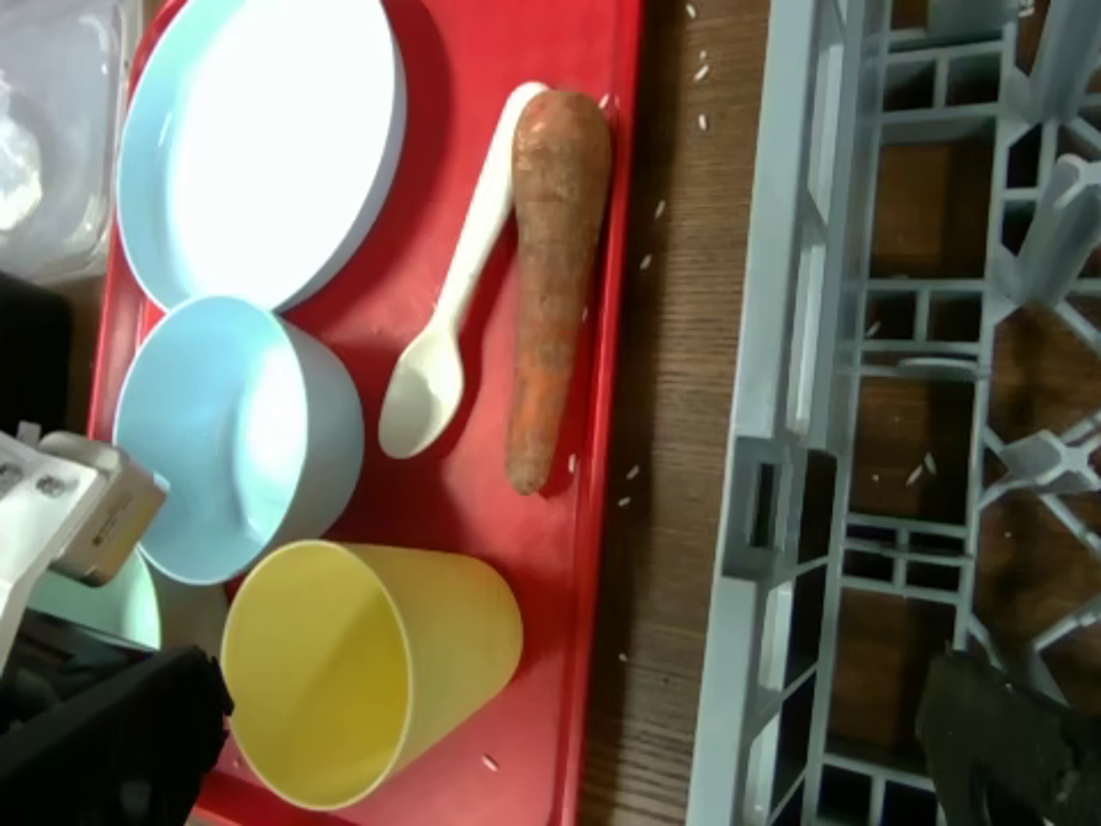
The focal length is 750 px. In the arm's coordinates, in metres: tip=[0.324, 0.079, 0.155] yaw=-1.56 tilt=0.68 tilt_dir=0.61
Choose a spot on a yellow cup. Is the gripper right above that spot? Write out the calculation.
Yellow cup: at (375, 632)
Where the gripper would land: (704, 613)
Gap right in the image: about -0.143 m
Gap up in the image: about -0.026 m
Image right, in the arm's axes = (cos(yaw), sin(yaw)) = (cos(-1.56), sin(-1.56)) = (0.011, -1.000)
Image up, in the arm's axes = (-sin(yaw), cos(yaw)) = (1.000, 0.011)
Move = gap right * image right + gap up * image up = -0.143 * (0.011, -1.000) + (-0.026) * (1.000, 0.011) = (-0.028, 0.143) m
Target = tip + move = (0.324, 0.079) + (-0.028, 0.143) = (0.296, 0.222) m
Distance to move = sqrt((-0.028)^2 + 0.143^2) = 0.146 m
Lined up (within 0.02 m)? 0.146 >= 0.02, so no
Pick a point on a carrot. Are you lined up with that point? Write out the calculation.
Carrot: at (563, 136)
Where the gripper would land: (704, 613)
Gap right in the image: about -0.063 m
Gap up in the image: about 0.148 m
Image right, in the arm's axes = (cos(yaw), sin(yaw)) = (cos(-1.56), sin(-1.56)) = (0.011, -1.000)
Image up, in the arm's axes = (-sin(yaw), cos(yaw)) = (1.000, 0.011)
Move = gap right * image right + gap up * image up = -0.063 * (0.011, -1.000) + 0.148 * (1.000, 0.011) = (0.147, 0.065) m
Target = tip + move = (0.324, 0.079) + (0.147, 0.065) = (0.471, 0.144) m
Distance to move = sqrt(0.147^2 + 0.065^2) = 0.161 m
Lined up (within 0.02 m)? 0.161 >= 0.02, so no
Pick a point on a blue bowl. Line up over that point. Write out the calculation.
Blue bowl: at (241, 404)
Where the gripper would land: (704, 613)
Gap right in the image: about -0.246 m
Gap up in the image: about 0.067 m
Image right, in the arm's axes = (cos(yaw), sin(yaw)) = (cos(-1.56), sin(-1.56)) = (0.011, -1.000)
Image up, in the arm's axes = (-sin(yaw), cos(yaw)) = (1.000, 0.011)
Move = gap right * image right + gap up * image up = -0.246 * (0.011, -1.000) + 0.067 * (1.000, 0.011) = (0.064, 0.247) m
Target = tip + move = (0.324, 0.079) + (0.064, 0.247) = (0.388, 0.326) m
Distance to move = sqrt(0.064^2 + 0.247^2) = 0.255 m
Lined up before the move (within 0.02 m)? 0.255 >= 0.02, so no
